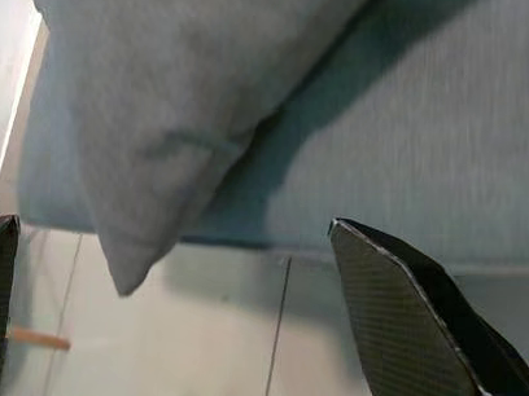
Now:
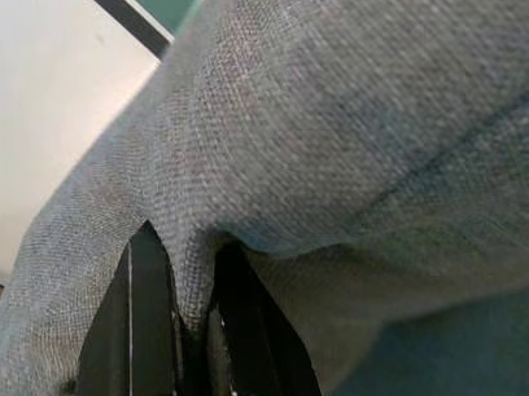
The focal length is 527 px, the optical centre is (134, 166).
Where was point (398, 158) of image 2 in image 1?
out of view
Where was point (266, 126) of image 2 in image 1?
out of view
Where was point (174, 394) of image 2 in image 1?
on the gripper
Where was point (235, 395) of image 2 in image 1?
on the gripper
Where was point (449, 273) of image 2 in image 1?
on the gripper
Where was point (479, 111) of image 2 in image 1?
out of view
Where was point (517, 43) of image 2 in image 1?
out of view
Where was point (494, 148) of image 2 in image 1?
out of view
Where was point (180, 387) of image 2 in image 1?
on the gripper
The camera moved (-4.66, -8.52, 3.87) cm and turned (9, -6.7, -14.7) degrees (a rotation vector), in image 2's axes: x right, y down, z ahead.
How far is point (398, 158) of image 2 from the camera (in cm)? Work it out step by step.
Same point in image 1: out of view, so can't triangulate
Estimated depth ≈ 6.5 cm
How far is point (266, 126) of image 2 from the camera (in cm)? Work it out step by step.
Same point in image 1: out of view, so can't triangulate
Estimated depth ≈ 7.1 cm
